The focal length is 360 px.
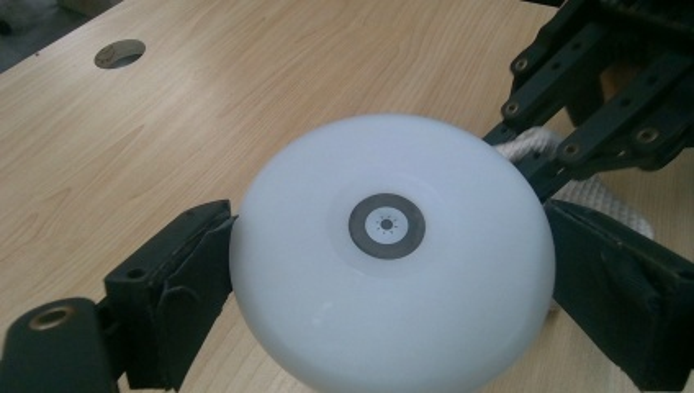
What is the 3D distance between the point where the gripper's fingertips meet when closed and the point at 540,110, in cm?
9.5

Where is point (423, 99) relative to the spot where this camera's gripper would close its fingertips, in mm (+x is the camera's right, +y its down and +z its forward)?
(53, -88, 179)

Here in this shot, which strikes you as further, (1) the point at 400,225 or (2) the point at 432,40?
(2) the point at 432,40

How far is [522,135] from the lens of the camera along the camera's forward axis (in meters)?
0.143

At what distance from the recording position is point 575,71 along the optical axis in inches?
5.73

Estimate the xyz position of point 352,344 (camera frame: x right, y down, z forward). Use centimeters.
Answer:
(0.1, 2.7, 6.6)

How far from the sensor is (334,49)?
337 mm

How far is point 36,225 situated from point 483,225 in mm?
295

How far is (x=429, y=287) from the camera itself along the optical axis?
0.232 ft

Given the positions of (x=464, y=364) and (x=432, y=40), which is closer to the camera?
(x=464, y=364)

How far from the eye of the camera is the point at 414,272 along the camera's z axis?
0.073m

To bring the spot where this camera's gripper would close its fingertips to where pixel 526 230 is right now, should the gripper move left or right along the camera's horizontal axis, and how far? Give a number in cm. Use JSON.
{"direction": "right", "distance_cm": 3.0}

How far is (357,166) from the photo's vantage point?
0.282 ft

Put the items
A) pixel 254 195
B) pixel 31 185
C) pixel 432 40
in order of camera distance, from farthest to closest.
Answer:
1. pixel 432 40
2. pixel 31 185
3. pixel 254 195

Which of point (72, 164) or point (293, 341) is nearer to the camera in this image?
point (293, 341)

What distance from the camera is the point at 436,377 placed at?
6.3 centimetres

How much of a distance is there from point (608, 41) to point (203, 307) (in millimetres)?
173

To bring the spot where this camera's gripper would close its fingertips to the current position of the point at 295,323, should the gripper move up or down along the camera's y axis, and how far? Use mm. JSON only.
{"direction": "down", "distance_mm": 17}

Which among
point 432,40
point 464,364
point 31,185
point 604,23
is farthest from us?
point 432,40

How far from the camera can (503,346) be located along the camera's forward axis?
67 mm

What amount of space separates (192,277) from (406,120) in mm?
63

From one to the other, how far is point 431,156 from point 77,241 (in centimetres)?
25.1

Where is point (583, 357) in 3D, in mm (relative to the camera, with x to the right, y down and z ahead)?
(120, 82, 179)

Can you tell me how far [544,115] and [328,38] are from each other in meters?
0.249

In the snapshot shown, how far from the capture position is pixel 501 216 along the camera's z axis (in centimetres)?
7.9

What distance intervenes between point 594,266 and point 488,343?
0.028m

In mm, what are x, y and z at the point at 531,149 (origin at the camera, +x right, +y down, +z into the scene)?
(72, -18, 139)
